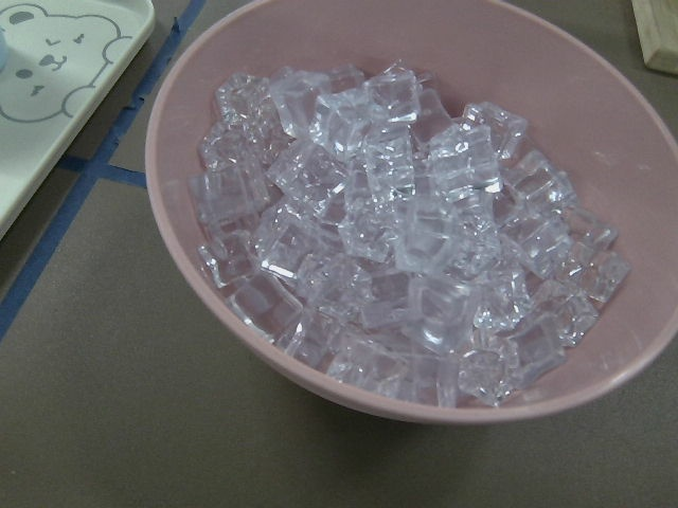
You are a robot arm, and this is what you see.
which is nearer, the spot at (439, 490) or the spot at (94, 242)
spot at (439, 490)
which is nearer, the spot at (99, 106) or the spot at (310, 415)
spot at (310, 415)
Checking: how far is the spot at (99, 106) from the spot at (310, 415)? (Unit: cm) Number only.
22.3
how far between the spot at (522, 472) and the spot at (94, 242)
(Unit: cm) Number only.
23.3
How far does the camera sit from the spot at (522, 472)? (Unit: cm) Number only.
22.0
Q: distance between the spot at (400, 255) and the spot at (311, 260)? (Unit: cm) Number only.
3.7
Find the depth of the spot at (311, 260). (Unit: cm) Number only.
19.9
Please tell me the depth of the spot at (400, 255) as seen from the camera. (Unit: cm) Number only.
20.4
